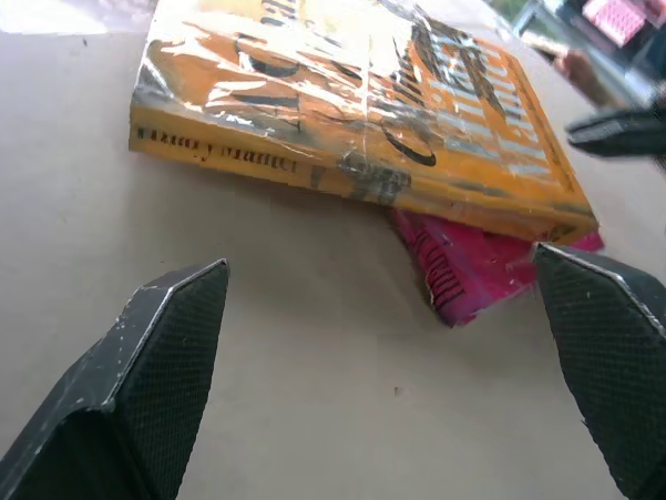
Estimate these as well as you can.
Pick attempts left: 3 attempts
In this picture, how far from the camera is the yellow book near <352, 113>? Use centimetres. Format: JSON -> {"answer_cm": 17.4}
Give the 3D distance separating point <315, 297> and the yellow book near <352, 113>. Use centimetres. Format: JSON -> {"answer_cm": 7.4}
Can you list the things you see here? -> I can see a thick orange-yellow book, a shiny pink packet, dark gripper fingers and some blurry items in the background, all around a pale surface.
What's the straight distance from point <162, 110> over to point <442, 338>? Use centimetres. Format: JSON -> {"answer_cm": 13.5}
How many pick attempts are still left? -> There are 3 attempts left.
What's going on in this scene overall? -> A thick, orange-yellow book with a shiny, taped-up cover lies on a pale surface, partly on top of a bright pink packet. Two dark, ridged gripper fingers reach in from the lower corners. The background at the upper right is blurry, with a patch of pink and some dark shapes.
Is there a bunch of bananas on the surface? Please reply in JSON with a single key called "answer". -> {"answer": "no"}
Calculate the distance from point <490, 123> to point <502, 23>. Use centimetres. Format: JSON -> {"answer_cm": 38.5}
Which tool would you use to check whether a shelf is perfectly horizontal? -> A spirit level
